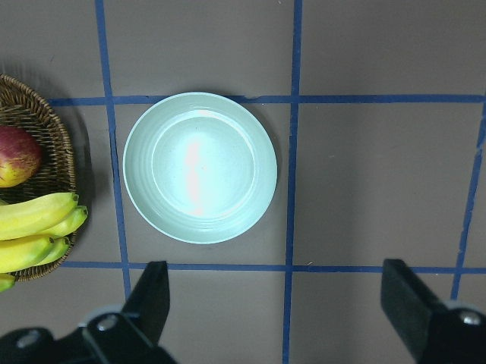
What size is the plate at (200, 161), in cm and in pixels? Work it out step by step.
Physical span: about 19.6 cm
Opposite edges: (123, 168), (276, 168)
Span in pixels = 276 - 123 = 153 px
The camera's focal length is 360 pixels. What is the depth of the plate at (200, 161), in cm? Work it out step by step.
Distance = focal length * physical span / span in pixels = 360 * 19.6 / 153 = 46.1 cm
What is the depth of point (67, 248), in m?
0.46
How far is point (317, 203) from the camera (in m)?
0.48
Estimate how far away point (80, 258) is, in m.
0.52
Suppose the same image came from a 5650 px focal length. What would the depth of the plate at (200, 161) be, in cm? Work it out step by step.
Distance = focal length * physical span / span in pixels = 5650 * 19.6 / 153 = 723.8 cm
